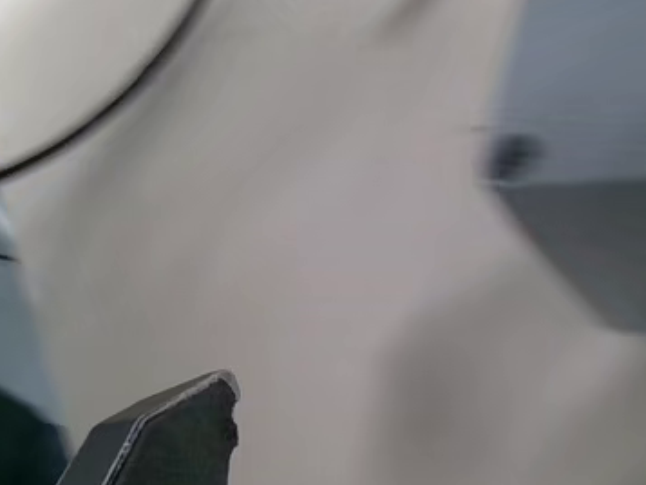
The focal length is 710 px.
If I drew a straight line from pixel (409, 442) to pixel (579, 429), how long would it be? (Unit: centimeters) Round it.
3 centimetres
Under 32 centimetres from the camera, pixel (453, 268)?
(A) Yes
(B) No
(A)
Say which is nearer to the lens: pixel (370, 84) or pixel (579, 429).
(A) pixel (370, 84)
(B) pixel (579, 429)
(B)
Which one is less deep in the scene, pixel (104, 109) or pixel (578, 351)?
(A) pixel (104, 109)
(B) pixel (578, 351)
(B)
